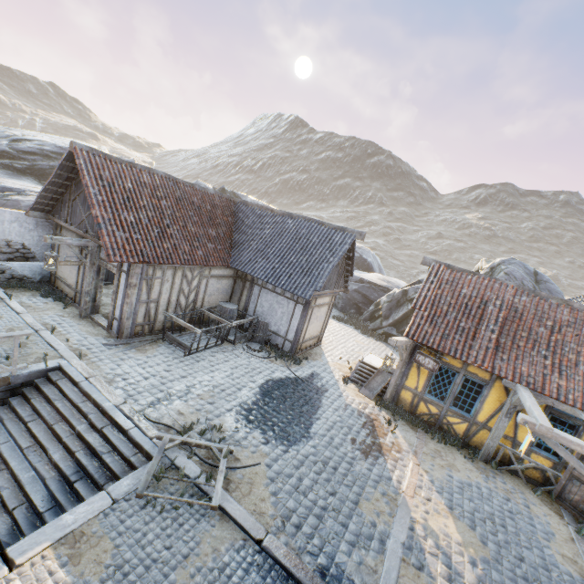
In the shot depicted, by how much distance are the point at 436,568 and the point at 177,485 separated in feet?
17.7

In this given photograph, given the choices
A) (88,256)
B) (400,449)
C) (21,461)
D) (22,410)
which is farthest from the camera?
(88,256)

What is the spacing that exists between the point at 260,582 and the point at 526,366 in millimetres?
9481

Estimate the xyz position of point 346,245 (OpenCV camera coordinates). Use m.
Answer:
(2.35, -1.99, 12.64)

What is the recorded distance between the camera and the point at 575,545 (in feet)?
24.2

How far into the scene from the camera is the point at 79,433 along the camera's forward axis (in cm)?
681

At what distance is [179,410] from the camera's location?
788 centimetres

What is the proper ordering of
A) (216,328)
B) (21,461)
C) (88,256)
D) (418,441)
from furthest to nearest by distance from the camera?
(216,328) → (88,256) → (418,441) → (21,461)

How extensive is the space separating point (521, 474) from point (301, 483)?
7546 mm

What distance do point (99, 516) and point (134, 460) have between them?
1.33 meters

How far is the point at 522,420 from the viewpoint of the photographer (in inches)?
269

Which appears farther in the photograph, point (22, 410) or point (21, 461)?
point (22, 410)

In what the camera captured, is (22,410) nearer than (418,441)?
Yes

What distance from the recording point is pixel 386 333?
64.2 feet

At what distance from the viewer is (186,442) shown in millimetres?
6742

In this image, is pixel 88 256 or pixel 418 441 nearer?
pixel 418 441

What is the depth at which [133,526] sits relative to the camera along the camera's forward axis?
497 centimetres

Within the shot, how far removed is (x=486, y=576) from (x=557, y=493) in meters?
4.90

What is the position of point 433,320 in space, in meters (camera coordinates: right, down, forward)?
(5.21, 1.06, 10.72)

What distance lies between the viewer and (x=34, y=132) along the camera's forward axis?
26312mm

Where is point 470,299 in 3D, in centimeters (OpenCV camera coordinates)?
(670, 29, 1096)

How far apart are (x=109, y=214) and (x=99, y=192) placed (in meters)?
0.88

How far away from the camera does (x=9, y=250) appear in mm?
11773
